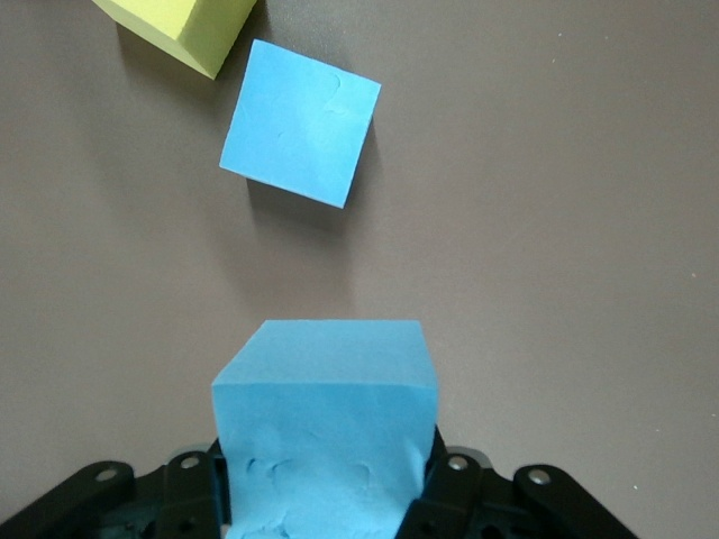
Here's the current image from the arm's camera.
What's the z-distance of point (489, 300) from the camera?
10.9 inches.

What's the z-distance of the light blue block located at (322, 417) from the camera?
4.5 inches.

What's the z-distance of point (642, 136) from the camera?
10.5 inches.

What's the z-distance of the yellow block located at (181, 27) from the camera?
7.5 inches.

What's the z-distance of point (507, 119) from the camera?
10.3 inches.

What's the z-distance of point (34, 74) from the camera?
9.6 inches.

